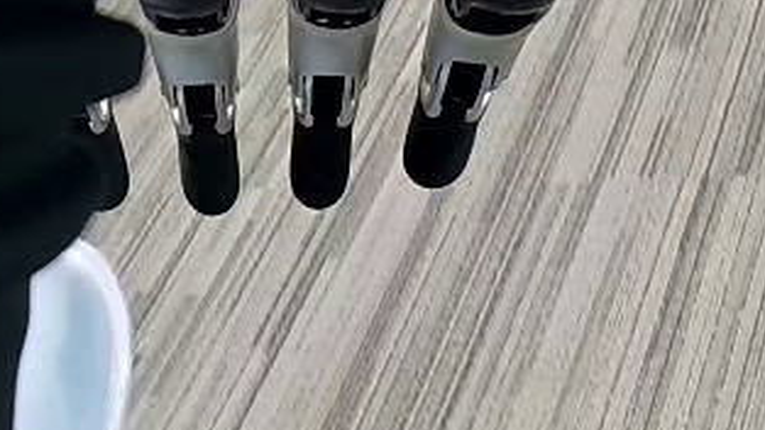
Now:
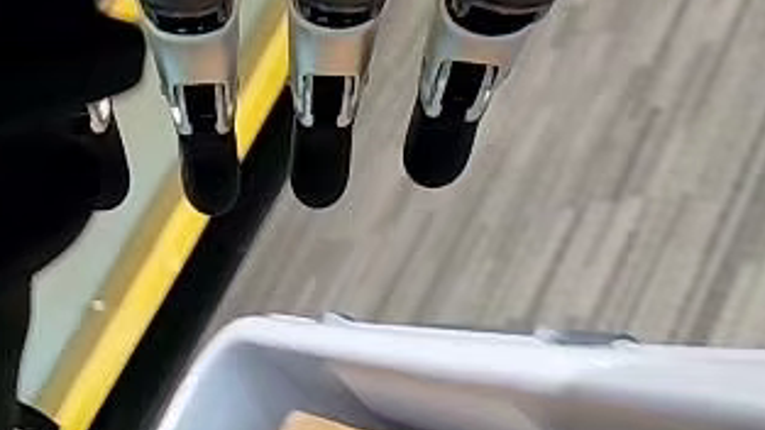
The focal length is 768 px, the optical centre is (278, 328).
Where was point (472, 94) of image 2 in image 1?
on the gripper
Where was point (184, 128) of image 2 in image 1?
on the gripper
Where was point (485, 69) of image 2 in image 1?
on the gripper
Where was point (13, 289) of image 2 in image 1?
on the gripper
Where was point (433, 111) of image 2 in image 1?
on the gripper
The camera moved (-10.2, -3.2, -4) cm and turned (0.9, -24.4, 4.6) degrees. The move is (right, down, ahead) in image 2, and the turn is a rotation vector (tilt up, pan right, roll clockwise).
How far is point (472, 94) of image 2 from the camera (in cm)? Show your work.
In image 1: it moves with the camera, so can't triangulate
Estimated depth: about 15.6 cm
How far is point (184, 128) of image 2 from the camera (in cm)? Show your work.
In image 1: it moves with the camera, so can't triangulate
Estimated depth: about 17.3 cm
